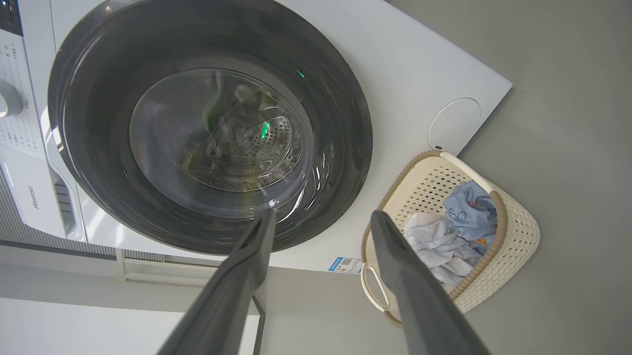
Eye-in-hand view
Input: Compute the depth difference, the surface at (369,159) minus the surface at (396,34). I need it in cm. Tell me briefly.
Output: Around 6.9 cm deeper.
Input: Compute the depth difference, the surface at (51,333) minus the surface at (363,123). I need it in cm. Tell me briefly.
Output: Around 69.5 cm deeper.
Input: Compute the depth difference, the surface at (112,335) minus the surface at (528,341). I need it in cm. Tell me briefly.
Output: Around 80.2 cm deeper.
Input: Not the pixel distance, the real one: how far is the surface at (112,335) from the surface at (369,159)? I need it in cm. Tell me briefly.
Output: Close to 152.0 cm.
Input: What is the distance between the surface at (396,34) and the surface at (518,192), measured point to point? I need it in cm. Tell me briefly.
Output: The distance is about 30.7 cm.
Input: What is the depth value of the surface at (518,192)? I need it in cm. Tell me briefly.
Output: About 38.1 cm.
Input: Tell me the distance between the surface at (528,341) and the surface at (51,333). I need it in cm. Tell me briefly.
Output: Estimated: 177.4 cm.
